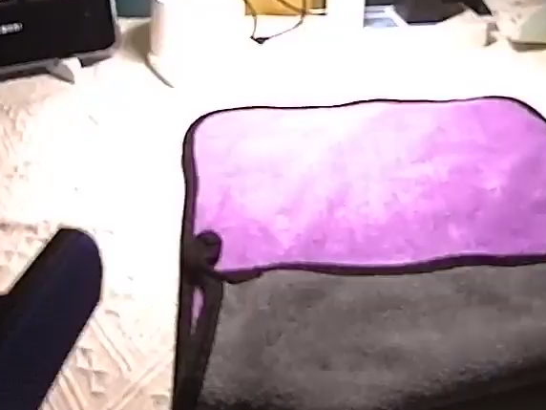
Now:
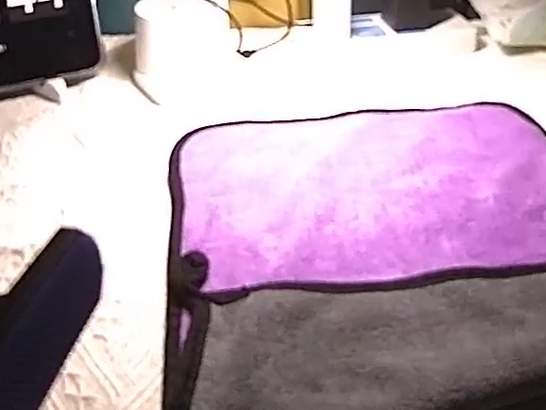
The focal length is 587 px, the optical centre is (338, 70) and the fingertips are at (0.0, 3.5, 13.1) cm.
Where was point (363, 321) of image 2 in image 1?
[372, 303]
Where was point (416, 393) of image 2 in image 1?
[424, 373]
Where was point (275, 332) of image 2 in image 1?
[287, 310]
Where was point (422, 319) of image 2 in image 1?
[430, 303]
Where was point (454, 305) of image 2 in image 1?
[462, 290]
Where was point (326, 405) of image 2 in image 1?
[336, 383]
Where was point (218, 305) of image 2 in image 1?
[230, 283]
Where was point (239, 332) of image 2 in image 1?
[251, 310]
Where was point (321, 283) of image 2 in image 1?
[332, 265]
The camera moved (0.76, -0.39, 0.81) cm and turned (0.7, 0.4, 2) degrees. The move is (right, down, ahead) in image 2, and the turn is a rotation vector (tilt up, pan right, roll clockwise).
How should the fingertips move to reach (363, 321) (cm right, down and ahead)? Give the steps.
Match in image 1: (372, 303)
Lens distortion: too large to triangulate
Depth by eye ≈ 28.9 cm
Right of the camera ≈ 1.3 cm
Down from the camera ≈ 13.2 cm
Offset = (right, down, depth) - fingertips = (1.3, 13.2, 28.9) - (0.0, 3.5, 13.1) = (1.3, 9.7, 15.8) cm
Would the fingertips close on that exact spot? no
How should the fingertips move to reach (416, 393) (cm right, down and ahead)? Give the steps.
Match in image 1: (424, 373)
Lens distortion: too large to triangulate
Depth by eye ≈ 24.0 cm
Right of the camera ≈ 3.6 cm
Down from the camera ≈ 14.9 cm
Offset = (right, down, depth) - fingertips = (3.6, 14.9, 24.0) - (0.0, 3.5, 13.1) = (3.6, 11.4, 10.9) cm
Would the fingertips close on that exact spot? no
